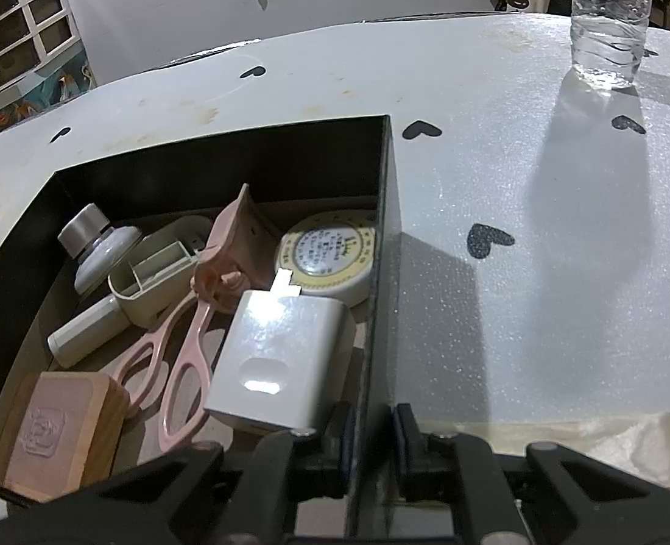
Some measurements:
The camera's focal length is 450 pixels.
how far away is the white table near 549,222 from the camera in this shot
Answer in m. around 0.220 metres
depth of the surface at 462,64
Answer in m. around 0.366 metres
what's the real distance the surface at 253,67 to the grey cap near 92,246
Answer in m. around 0.300 metres
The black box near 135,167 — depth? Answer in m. around 0.221 metres
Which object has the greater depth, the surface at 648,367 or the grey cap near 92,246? the grey cap near 92,246
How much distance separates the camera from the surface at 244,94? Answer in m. around 0.394 metres
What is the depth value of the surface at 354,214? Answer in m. around 0.217 metres
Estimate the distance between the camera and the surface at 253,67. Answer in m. around 0.438 metres
